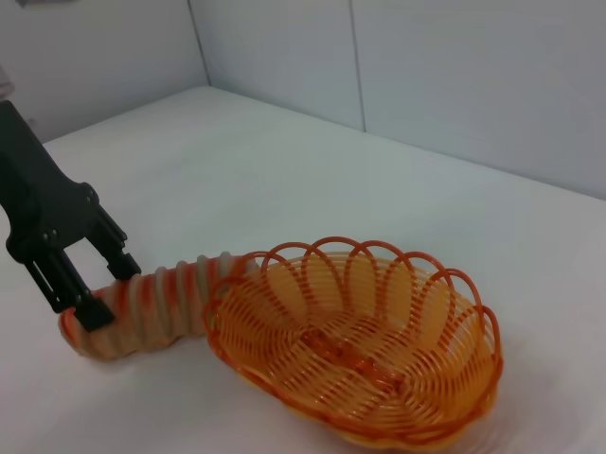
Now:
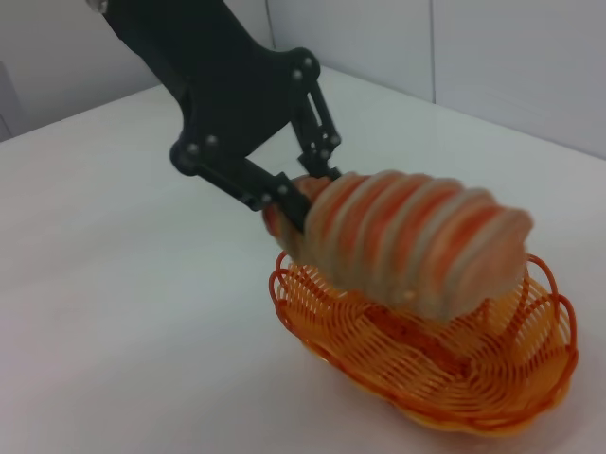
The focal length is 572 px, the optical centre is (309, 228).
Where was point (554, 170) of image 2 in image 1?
[479, 190]
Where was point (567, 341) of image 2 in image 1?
[493, 350]
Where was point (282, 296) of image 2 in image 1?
[215, 327]
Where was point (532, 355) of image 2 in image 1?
[462, 366]
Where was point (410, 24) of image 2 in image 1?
[337, 56]
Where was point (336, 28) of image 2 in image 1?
[268, 63]
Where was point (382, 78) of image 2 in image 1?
[314, 110]
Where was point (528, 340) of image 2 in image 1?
[458, 353]
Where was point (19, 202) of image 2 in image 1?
out of view
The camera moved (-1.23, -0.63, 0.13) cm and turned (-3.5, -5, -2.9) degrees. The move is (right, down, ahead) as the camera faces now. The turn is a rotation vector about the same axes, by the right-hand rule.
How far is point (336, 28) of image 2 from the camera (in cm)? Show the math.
Same point in image 1: (268, 63)
Lens distortion: small
Without the rotation = (268, 63) rotated by (3.5, 5, 2.9) degrees = (327, 24)
Disparity in x = 327 − 336 = -9 px, too small to triangulate
Depth by eye ≈ 78.5 cm
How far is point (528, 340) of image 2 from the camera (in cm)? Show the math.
Same point in image 1: (458, 353)
Lens distortion: small
Without the rotation = (458, 353) rotated by (3.5, 5, 2.9) degrees = (505, 328)
Disparity in x = 505 − 528 = -23 px
Pixels from centre = 505 − 309 = 196 px
Depth = (focal length × move right − pixels from centre × move ahead) / disparity = (572 × (-1.23) − 196 × 0.13) / (-23) = (-703.56 − 25.48) / (-23) = -729.04 / (-23) = 31.7 cm
